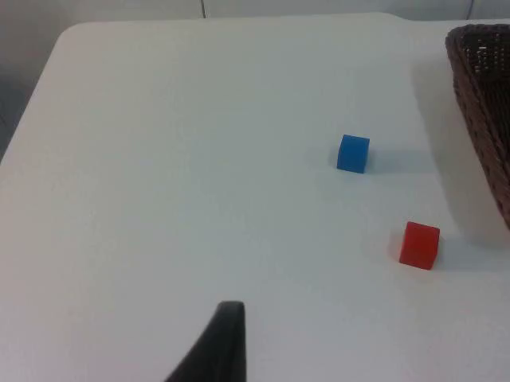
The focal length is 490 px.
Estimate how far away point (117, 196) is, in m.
0.52
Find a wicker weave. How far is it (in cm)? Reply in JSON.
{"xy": [479, 48], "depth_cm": 58.6}
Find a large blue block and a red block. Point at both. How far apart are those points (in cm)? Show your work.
Large blue block: pixel (353, 153), depth ≈ 52.1 cm
Red block: pixel (418, 252), depth ≈ 44.3 cm
Gap in the image plane ≈ 10.7 cm
Depth gap = 52.1 − 44.3 = 7.8 cm
Straight-line distance = √(gap in the image plane² + depth gap²) = √(10.7² + 7.8²) = 13.2 cm
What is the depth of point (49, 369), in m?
0.40
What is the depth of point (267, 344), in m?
0.41
